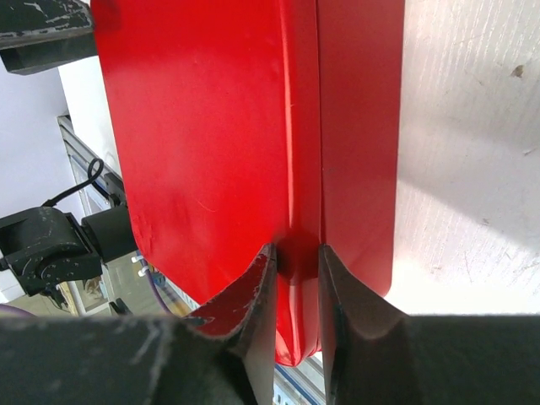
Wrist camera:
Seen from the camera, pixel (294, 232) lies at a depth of 0.134m.
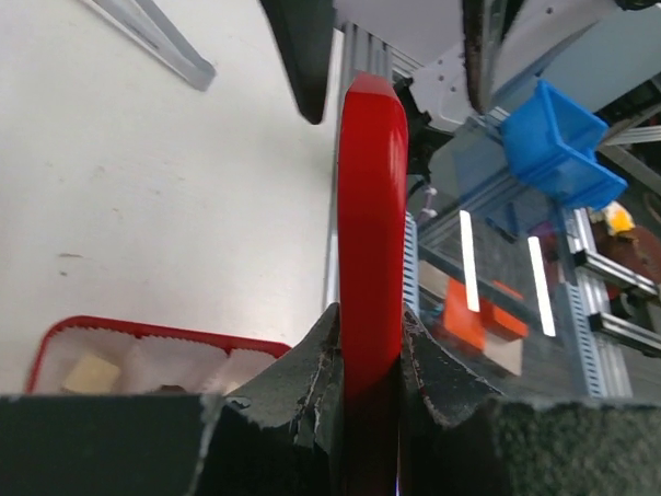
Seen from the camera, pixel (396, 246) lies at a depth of 0.090m.
